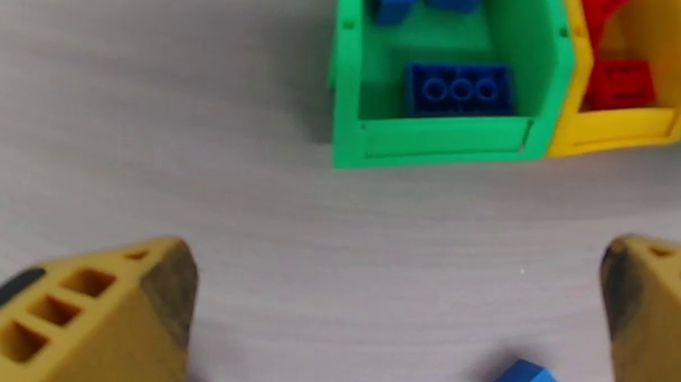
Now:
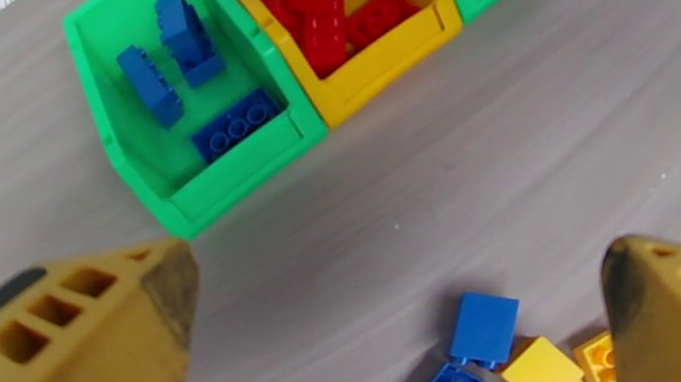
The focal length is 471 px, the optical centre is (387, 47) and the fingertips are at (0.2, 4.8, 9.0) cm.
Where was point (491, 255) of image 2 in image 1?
[568, 339]
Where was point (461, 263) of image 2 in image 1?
[544, 332]
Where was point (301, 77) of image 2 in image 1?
[568, 100]
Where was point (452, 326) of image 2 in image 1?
[496, 378]
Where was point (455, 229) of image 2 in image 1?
[560, 302]
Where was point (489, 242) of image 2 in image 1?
[572, 329]
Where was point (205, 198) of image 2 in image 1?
[397, 143]
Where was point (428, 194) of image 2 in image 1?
[562, 260]
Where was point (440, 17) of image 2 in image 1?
[674, 124]
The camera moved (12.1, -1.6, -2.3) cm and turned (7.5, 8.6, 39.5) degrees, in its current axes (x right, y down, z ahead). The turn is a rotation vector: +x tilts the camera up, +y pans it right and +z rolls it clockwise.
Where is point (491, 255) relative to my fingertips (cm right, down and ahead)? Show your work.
Match in image 1: (568, 339)
Lens distortion: too large to triangulate
Estimated depth ≈ 26.5 cm
Right of the camera ≈ 6.5 cm
Down from the camera ≈ 12.9 cm
Offset = (right, down, depth) - fingertips = (6.5, 12.9, 26.5) - (0.2, 4.8, 9.0) = (6.3, 8.1, 17.5) cm
Between the fingers? no
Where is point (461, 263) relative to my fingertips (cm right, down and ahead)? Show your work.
Match in image 1: (544, 332)
Lens distortion: too large to triangulate
Estimated depth ≈ 26.3 cm
Right of the camera ≈ 4.5 cm
Down from the camera ≈ 13.3 cm
Offset = (right, down, depth) - fingertips = (4.5, 13.3, 26.3) - (0.2, 4.8, 9.0) = (4.3, 8.5, 17.3) cm
Between the fingers? no
